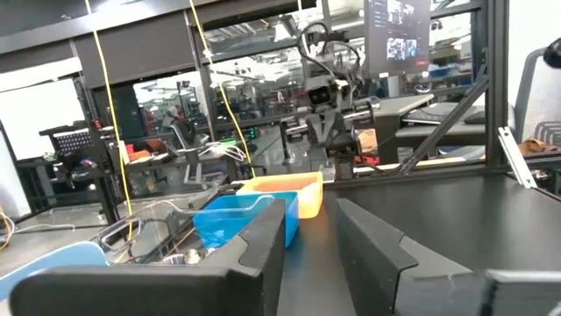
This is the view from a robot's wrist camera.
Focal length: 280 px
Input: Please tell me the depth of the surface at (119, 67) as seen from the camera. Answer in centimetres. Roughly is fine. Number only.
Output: 324
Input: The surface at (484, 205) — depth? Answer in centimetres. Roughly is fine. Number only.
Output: 52
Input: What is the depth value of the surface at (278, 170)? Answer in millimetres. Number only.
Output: 3821
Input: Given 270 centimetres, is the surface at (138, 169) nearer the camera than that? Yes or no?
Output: Yes
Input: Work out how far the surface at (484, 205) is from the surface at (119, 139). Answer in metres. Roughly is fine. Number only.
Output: 2.31
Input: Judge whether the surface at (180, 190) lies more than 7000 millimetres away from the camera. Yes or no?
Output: No
